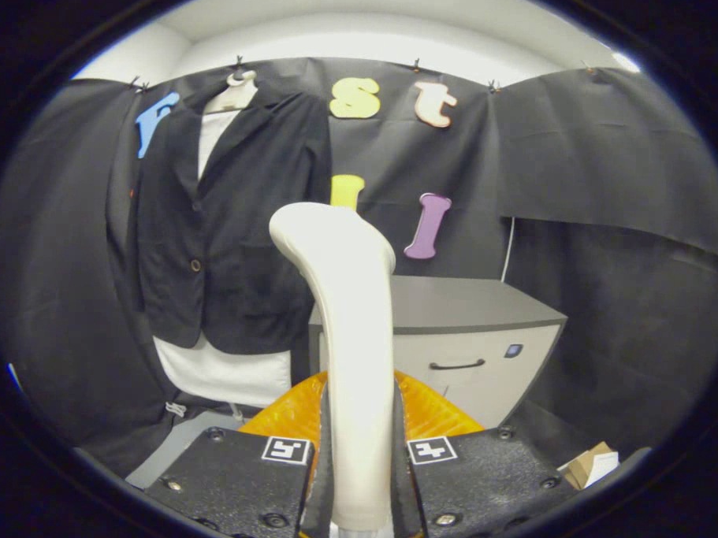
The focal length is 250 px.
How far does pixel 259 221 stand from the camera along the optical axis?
40.6 cm

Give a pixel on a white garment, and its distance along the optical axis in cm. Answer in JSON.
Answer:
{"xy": [225, 374], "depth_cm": 43.9}

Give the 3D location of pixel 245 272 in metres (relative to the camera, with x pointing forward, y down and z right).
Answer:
(0.409, 0.006, -0.196)

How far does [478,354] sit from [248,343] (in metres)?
0.423

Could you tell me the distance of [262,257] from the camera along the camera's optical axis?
1.342 feet

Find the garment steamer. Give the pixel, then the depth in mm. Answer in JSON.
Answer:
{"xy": [347, 331], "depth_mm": 118}

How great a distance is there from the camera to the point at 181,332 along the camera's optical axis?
402mm

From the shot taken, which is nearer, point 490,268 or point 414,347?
point 414,347

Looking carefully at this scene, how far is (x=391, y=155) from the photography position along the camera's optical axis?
869 millimetres

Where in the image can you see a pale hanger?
(235,93)

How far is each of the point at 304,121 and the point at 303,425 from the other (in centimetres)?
53.1

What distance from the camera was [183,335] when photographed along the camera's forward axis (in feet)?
1.322

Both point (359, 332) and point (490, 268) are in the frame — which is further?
point (490, 268)

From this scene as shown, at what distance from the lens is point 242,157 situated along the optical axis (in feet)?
1.265

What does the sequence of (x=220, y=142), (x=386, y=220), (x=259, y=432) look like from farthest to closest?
(x=386, y=220) → (x=220, y=142) → (x=259, y=432)

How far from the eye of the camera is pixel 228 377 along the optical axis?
1.448 ft

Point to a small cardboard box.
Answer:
[589, 465]

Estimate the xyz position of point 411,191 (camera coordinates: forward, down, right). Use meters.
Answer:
(0.920, -0.340, 0.201)

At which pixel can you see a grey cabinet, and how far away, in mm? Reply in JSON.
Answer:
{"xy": [477, 331], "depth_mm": 381}

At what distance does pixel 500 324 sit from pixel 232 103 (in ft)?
2.383

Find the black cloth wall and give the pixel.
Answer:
(579, 165)

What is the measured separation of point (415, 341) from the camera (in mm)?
381
